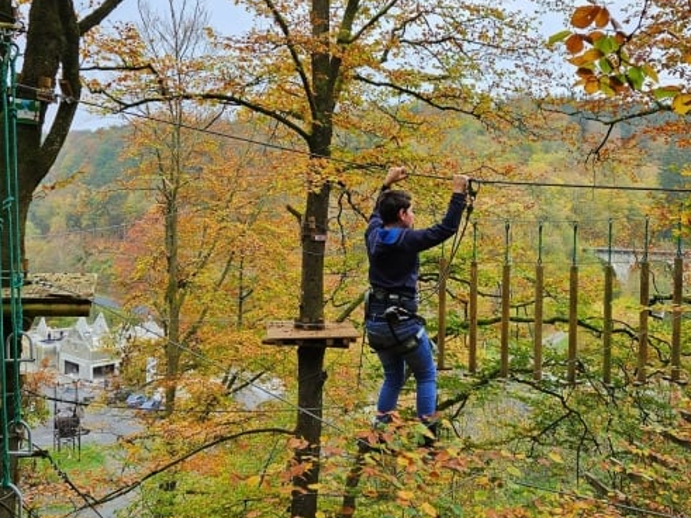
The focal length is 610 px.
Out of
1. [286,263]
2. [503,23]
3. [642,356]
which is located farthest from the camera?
[286,263]

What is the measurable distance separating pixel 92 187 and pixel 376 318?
8.63m

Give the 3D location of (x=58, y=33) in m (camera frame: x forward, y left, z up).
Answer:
(3.45, 1.60, 1.27)

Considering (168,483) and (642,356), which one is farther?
(168,483)

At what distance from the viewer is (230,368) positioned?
8.80m

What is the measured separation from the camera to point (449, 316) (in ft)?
24.5

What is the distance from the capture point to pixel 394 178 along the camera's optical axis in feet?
11.1

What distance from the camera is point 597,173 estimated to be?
7.56 meters

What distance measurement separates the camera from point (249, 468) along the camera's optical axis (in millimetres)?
7524

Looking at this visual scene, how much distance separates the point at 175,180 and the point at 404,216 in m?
6.46

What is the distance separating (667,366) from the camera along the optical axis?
19.3 feet

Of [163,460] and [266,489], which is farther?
[163,460]

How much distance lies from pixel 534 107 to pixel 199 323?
5.62 meters

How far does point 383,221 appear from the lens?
3.44m

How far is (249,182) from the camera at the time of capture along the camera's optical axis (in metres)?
8.69

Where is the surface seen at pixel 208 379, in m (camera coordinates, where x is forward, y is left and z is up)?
(8.85, 1.90, -1.67)

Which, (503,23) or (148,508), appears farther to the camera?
(148,508)

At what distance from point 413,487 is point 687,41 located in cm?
394

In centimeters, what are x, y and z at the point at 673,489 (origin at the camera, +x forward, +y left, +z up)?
(572, -309, -216)

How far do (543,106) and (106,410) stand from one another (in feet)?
29.1

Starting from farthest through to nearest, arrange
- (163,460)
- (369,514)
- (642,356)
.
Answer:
(163,460) → (369,514) → (642,356)

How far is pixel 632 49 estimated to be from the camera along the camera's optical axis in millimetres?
4649

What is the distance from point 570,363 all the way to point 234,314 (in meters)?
6.33
